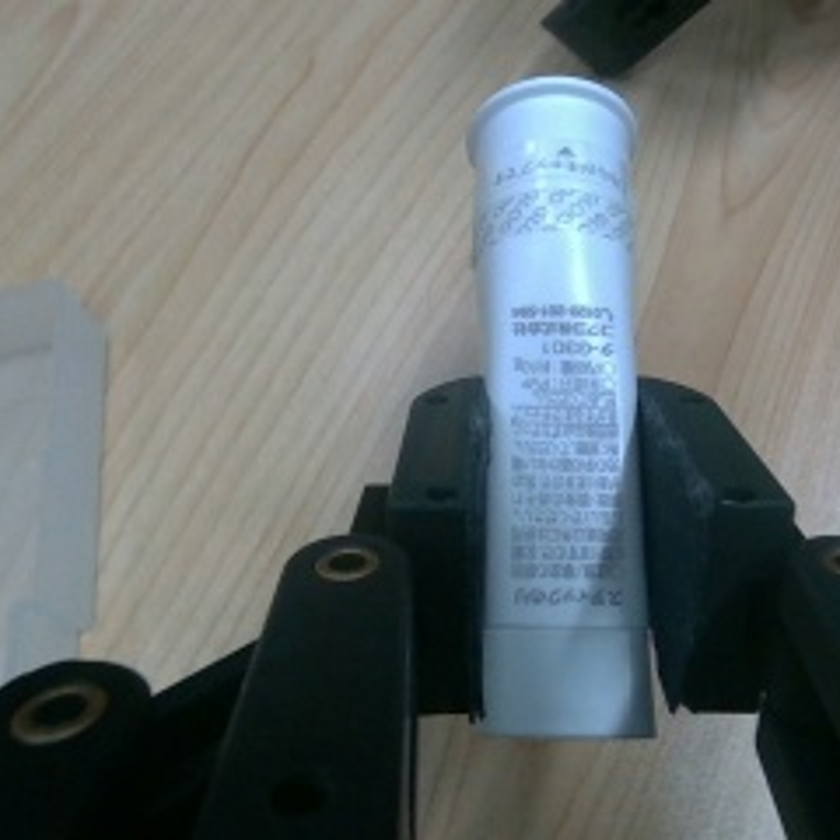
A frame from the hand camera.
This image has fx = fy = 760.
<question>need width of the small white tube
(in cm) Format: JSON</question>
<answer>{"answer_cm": 1.9}</answer>
